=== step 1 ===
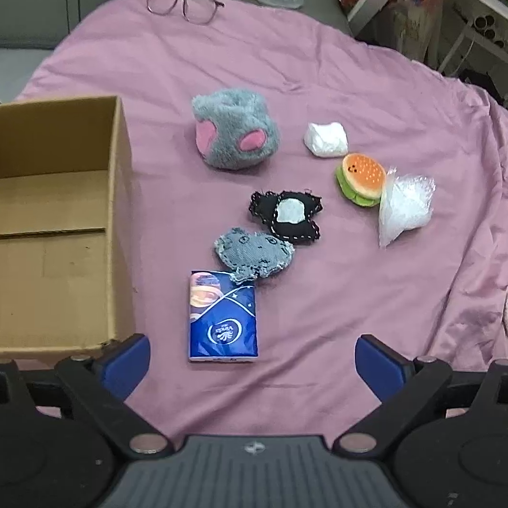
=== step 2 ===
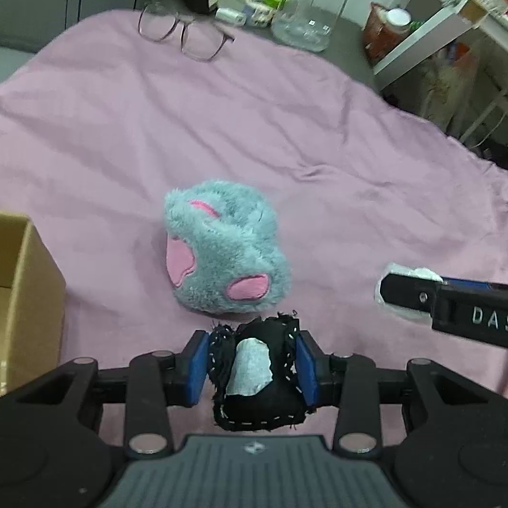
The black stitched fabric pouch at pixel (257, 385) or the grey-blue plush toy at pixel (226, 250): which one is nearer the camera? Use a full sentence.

Weighing the black stitched fabric pouch at pixel (257, 385) against the grey-blue plush toy at pixel (226, 250) for camera distance, the nearer is the black stitched fabric pouch.

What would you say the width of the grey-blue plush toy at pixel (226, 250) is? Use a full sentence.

Measured across, the grey-blue plush toy at pixel (226, 250) comes to 0.075m.

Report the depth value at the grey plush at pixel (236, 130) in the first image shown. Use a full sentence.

The camera sees the grey plush at pixel (236, 130) in the first image shown at a depth of 0.315m.

